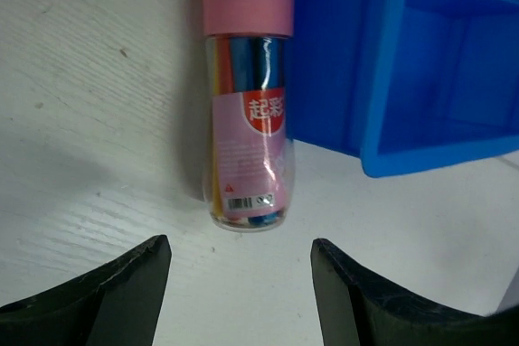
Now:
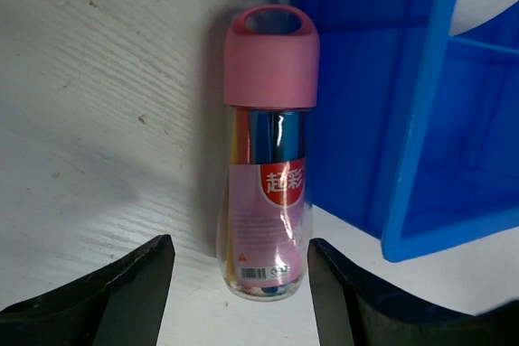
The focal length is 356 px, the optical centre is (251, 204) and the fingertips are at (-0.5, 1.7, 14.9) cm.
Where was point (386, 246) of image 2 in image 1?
[365, 161]
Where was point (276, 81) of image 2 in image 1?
[255, 5]
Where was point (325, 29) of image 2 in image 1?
out of view
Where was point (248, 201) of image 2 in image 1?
[232, 130]
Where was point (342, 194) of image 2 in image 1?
[322, 121]
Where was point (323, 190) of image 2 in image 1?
[304, 124]
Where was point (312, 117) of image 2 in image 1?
[291, 50]
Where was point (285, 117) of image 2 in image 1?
[264, 44]
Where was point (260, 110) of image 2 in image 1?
[241, 37]
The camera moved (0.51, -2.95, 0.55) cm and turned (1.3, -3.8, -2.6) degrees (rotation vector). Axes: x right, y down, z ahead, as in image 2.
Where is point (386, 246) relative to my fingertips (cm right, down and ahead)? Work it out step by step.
Same point in image 1: (365, 161)
Lens distortion: small
With the camera's turn undone = (365, 161) rotated by (-1.3, 3.8, 2.6) degrees = (393, 174)
Shift in y = 174 − 246 = -72 px
Pixels from centre = 174 − 204 = -30 px
Depth = (focal length × move down − pixels from centre × move ahead) ÷ shift = (356 × (-2.95) − (-30) × 0.55) ÷ (-72) = (-1050.2 − (-16.5)) ÷ (-72) = -1033.7 ÷ (-72) = 14.4 cm
Right of the camera = (x − centre x) × depth ÷ focal length = (386 − 251) × 14.4 ÷ 356 = 5.5 cm
Down from the camera = (y − centre y) × depth ÷ focal length = (246 − 204) × 14.4 ÷ 356 = 1.7 cm
From the fingertips = (right, down, depth) − fingertips = (5.5, 1.7, 14.4) − (-0.5, 1.7, 14.9) = (6.0, 0.0, -0.5) cm
Is that point where the fingertips would close? no
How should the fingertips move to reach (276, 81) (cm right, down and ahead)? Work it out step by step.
Same point in image 1: (255, 5)
Lens distortion: small
With the camera's turn undone = (255, 5) rotated by (-1.3, 3.8, 2.6) degrees = (287, 16)
Shift in y = 16 − 81 = -65 px
Pixels from centre = 16 − 204 = -188 px
Depth = (focal length × move down − pixels from centre × move ahead) ÷ shift = (356 × (-2.95) − (-188) × 0.55) ÷ (-65) = (-1050.2 − (-103.4)) ÷ (-65) = -946.8 ÷ (-65) = 14.6 cm
Right of the camera = (x − centre x) × depth ÷ focal length = (276 − 251) × 14.6 ÷ 356 = 1.0 cm
Down from the camera = (y − centre y) × depth ÷ focal length = (81 − 204) × 14.6 ÷ 356 = -5.0 cm
From the fingertips = (right, down, depth) − fingertips = (1.0, -5.0, 14.6) − (-0.5, 1.7, 14.9) = (1.5, -6.7, -0.3) cm
Is that point where the fingertips would close? no
